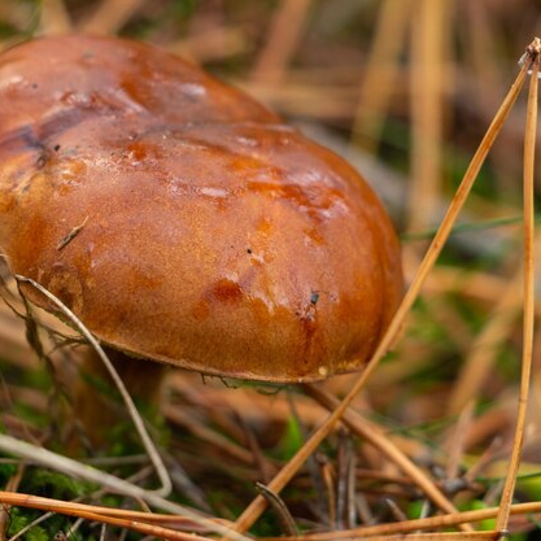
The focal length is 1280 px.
depth at the mushroom stem at (107, 398) - 173 millimetres
Distance (the curved dry stem at (398, 315), the mushroom stem at (107, 398)) - 43 millimetres
depth of the curved dry stem at (398, 315) - 154 millimetres
the glossy mushroom cap at (171, 212) to the surface at (299, 295) straight line - 17 millimetres
the surface at (299, 295) depth (from camera) - 140 millimetres
